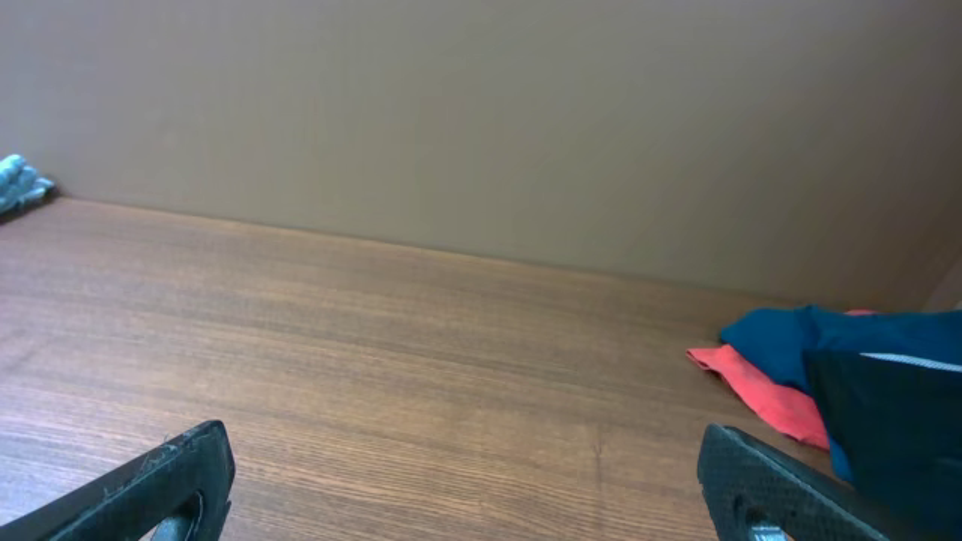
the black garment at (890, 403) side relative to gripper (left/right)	right
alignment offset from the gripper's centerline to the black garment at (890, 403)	right: 31 cm and down: 17 cm
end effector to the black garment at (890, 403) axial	22 cm
